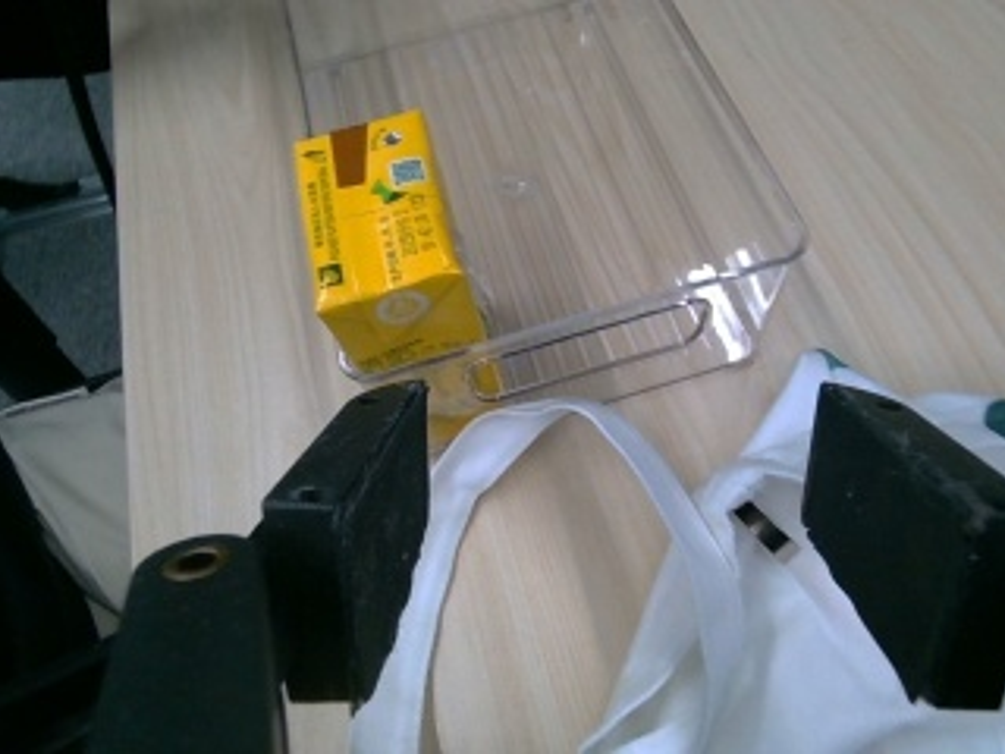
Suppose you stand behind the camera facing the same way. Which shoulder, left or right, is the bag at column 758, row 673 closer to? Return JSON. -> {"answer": "right"}
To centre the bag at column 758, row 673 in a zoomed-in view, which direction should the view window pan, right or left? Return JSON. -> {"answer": "right"}
